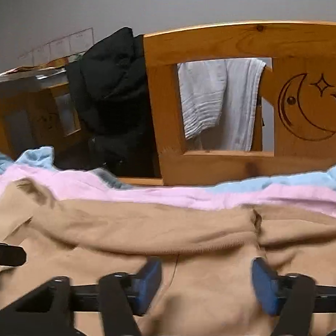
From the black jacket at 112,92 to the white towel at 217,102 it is 30.0 cm.
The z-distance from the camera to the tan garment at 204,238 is 20.8 cm.
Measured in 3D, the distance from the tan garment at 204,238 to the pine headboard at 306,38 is 29.3 cm.
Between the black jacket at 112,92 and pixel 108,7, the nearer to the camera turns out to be the black jacket at 112,92.
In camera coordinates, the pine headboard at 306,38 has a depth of 30.1 cm.
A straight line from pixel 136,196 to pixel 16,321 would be 31.5 cm long.
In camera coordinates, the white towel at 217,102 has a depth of 77.5 cm.
